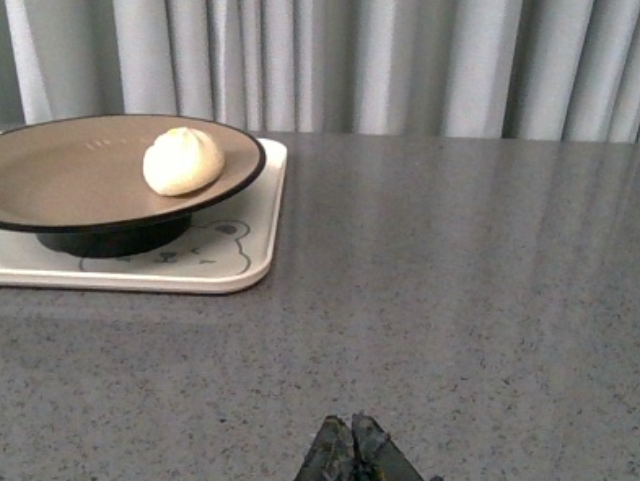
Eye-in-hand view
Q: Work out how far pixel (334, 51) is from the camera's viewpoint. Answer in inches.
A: 27.1 inches
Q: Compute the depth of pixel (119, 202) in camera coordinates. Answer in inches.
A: 18.2 inches
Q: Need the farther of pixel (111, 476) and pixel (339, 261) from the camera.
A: pixel (339, 261)
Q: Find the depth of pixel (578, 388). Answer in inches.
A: 13.1 inches
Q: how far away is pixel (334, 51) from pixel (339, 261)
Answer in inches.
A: 12.6 inches
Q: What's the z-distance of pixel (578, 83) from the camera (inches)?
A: 27.5 inches
